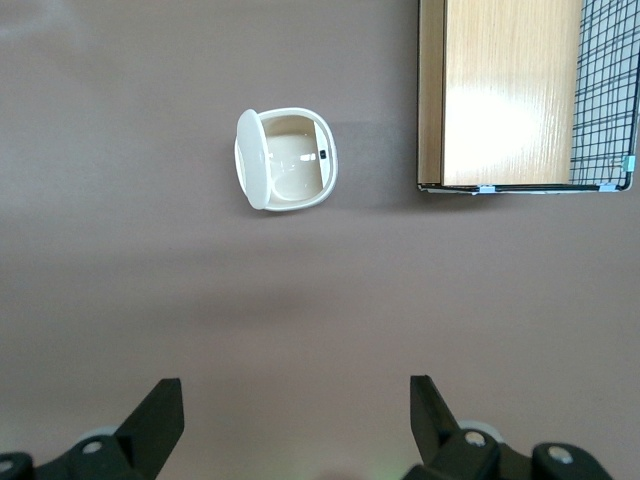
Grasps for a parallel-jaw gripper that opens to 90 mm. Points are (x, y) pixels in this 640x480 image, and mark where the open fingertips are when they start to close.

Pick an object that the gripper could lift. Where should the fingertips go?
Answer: [[229, 163], [282, 153]]

